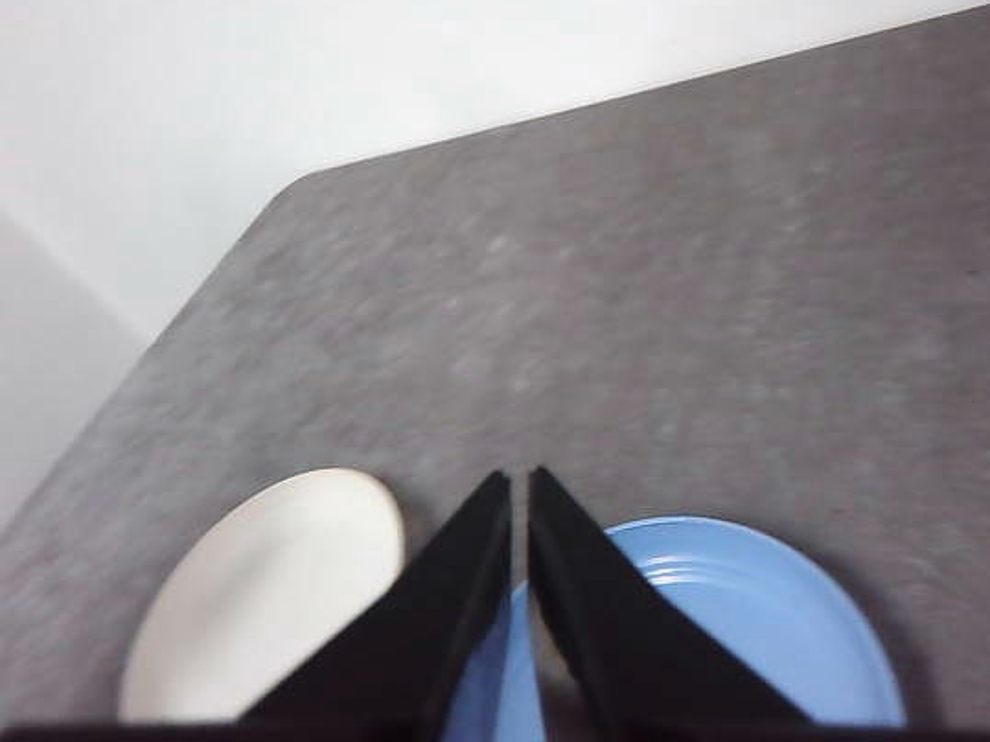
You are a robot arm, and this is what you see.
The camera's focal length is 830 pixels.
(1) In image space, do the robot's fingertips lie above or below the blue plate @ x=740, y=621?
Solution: In the 2D image, the robot's fingertips are above the blue plate @ x=740, y=621.
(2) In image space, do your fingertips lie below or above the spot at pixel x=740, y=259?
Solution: In the photo, the fingertips are below the spot at pixel x=740, y=259.
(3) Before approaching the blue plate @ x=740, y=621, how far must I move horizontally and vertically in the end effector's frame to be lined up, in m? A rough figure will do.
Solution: Go 0.10 m to the right and 0.20 m down.
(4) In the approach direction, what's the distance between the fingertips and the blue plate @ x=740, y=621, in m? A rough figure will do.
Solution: The blue plate @ x=740, y=621 is 0.20 m ahead.
